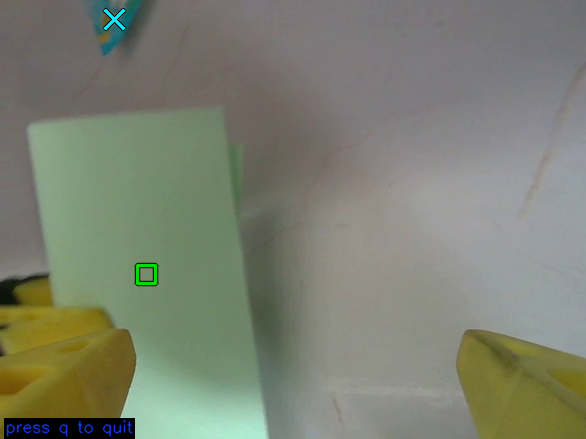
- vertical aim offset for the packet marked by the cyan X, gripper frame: up 3 inches
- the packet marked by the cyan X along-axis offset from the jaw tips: 11 inches
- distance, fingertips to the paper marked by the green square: 4 inches
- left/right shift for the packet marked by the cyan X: left 6 inches
